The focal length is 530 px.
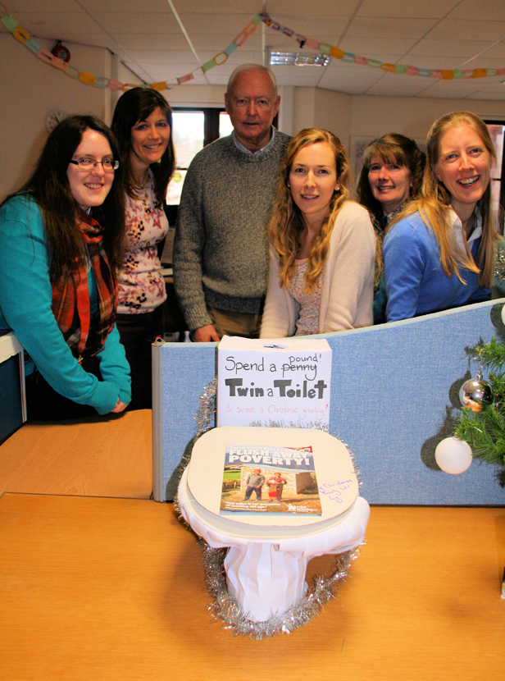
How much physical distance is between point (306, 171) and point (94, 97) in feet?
15.9

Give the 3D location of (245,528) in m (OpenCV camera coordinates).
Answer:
(-0.01, 0.24, 0.68)

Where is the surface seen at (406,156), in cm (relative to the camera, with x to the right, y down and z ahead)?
(60, -72, 208)

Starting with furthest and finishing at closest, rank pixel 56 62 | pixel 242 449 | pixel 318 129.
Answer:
pixel 56 62 > pixel 318 129 > pixel 242 449

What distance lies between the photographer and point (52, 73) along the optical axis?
211 inches

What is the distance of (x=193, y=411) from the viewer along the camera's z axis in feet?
3.45

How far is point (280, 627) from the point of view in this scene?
0.80 metres

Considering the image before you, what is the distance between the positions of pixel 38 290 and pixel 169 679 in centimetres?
96

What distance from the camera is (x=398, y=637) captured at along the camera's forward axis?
2.61 ft

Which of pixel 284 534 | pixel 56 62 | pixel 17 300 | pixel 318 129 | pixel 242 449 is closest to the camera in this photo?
pixel 284 534

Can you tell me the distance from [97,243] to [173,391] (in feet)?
2.34

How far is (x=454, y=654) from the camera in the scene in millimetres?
769

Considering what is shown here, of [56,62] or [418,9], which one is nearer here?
[418,9]

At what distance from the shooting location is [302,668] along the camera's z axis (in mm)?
745

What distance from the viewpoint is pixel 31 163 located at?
5516mm

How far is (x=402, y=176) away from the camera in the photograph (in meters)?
2.07

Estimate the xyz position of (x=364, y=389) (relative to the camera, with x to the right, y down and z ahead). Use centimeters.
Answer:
(22, 10, 104)

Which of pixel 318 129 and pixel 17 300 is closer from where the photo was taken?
pixel 17 300

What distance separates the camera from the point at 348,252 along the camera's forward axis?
1.47m

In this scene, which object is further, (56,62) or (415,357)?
(56,62)

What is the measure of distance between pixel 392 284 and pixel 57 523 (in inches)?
37.2

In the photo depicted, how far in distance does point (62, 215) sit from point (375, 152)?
50.2 inches

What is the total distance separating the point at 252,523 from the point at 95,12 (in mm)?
4996
